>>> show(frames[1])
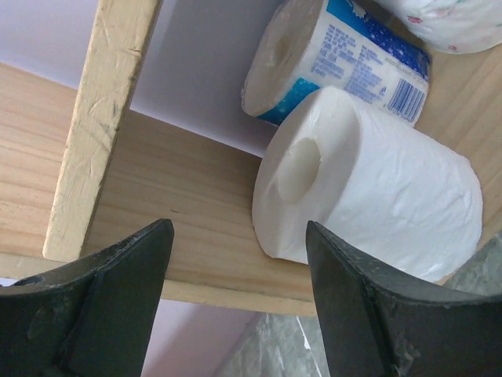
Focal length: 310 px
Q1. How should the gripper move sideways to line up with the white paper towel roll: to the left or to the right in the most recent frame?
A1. Right.

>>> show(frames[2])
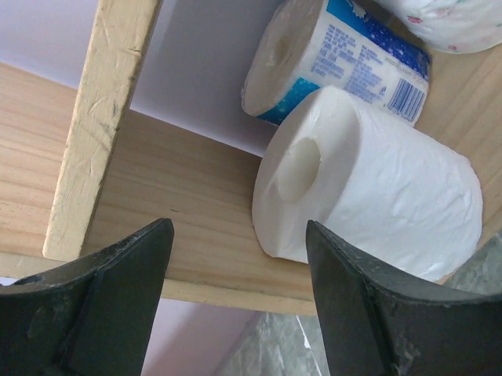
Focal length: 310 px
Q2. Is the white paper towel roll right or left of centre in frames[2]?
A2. Right.

